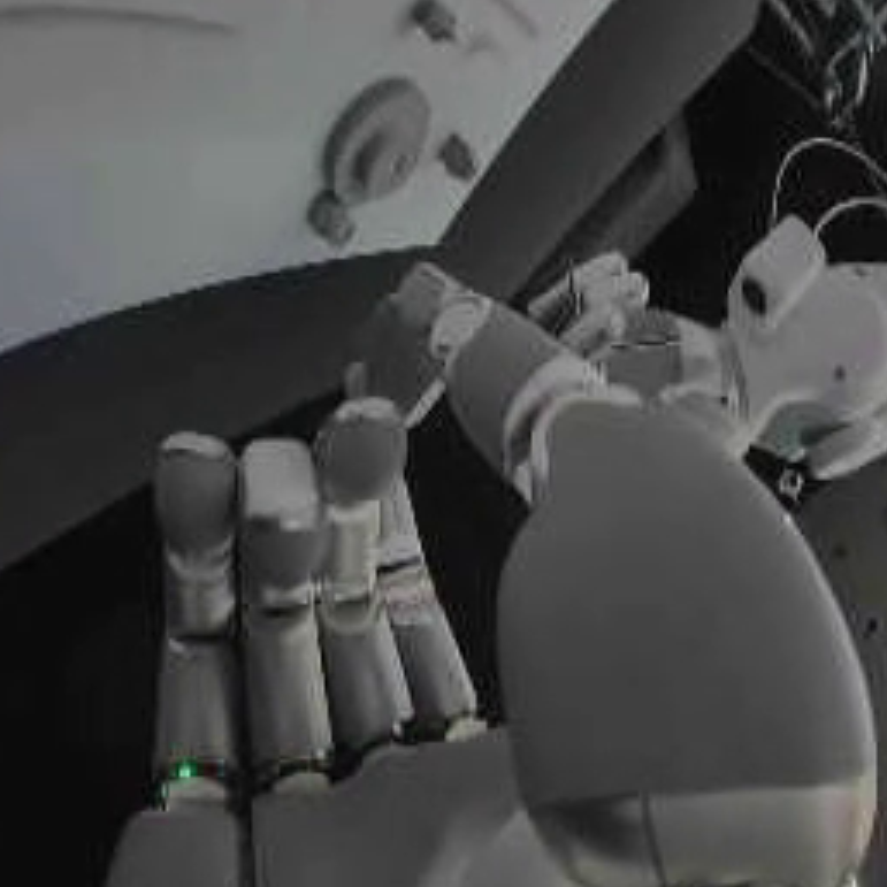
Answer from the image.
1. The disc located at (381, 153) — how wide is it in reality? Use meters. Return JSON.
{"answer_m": 0.058}
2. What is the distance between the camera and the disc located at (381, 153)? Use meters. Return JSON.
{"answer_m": 0.200}
